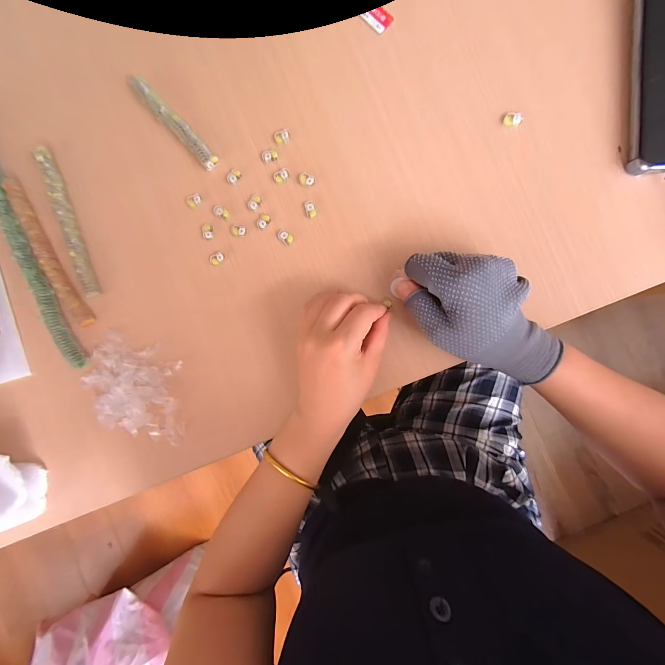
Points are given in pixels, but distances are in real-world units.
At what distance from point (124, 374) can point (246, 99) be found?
316mm

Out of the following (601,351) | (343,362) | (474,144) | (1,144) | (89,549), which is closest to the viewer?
(343,362)

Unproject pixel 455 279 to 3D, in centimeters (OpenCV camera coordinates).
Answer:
(9.4, -4.0, 23.0)

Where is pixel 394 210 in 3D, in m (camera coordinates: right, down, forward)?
(0.062, -0.122, 0.302)

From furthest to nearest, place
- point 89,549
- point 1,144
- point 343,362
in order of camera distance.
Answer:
point 89,549
point 1,144
point 343,362

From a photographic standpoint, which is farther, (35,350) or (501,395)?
(501,395)

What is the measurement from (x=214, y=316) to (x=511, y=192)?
0.320 meters

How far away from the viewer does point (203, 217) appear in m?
0.316

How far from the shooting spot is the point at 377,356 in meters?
0.275

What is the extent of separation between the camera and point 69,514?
0.337 metres

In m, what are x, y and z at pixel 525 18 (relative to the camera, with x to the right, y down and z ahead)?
(0.185, -0.300, 0.288)

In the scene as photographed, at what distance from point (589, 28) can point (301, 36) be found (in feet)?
0.888

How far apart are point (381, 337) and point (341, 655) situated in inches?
8.62

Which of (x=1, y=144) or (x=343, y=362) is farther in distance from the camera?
(x=1, y=144)

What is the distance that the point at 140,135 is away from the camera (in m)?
0.321

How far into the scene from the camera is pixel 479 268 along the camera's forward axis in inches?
9.20

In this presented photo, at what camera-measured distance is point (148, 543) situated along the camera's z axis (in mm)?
1173

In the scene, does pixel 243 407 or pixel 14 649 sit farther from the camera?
pixel 14 649

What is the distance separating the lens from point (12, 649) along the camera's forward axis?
115.8cm

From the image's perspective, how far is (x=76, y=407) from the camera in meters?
0.342

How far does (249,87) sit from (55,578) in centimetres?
171.0

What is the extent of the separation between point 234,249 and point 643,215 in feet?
1.275

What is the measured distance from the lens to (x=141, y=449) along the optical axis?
1.065ft
